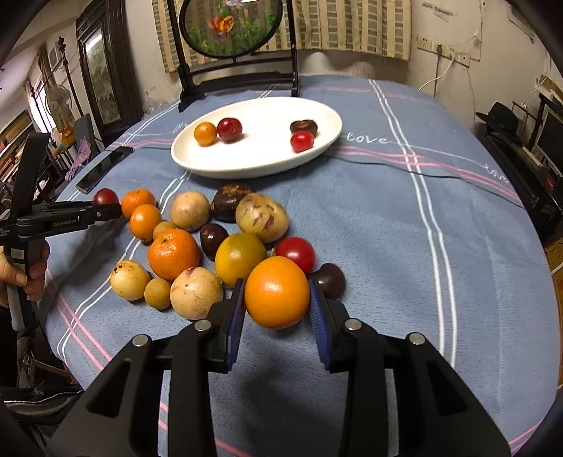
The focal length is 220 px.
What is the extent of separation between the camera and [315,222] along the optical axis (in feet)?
0.640

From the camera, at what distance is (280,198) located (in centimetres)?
22.1

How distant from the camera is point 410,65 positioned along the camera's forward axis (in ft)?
2.382

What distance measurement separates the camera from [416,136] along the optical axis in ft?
0.934

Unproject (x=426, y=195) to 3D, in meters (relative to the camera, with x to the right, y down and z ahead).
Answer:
(0.169, -0.039, 0.203)

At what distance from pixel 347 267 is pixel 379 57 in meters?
1.204

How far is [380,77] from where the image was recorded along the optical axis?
2.804 ft

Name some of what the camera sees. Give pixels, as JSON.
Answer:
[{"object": "plate", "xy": [327, 140]}]

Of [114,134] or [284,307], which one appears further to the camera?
[114,134]

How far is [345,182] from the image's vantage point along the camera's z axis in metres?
0.229

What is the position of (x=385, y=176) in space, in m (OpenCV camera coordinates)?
(0.126, -0.063, 0.229)

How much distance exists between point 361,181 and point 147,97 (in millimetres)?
1827

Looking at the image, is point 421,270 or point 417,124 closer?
point 421,270

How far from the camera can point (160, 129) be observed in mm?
441

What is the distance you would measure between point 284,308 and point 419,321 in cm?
10.7

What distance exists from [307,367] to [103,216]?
0.819 ft

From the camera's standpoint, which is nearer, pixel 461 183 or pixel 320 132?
pixel 461 183

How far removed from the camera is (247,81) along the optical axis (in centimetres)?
51.3
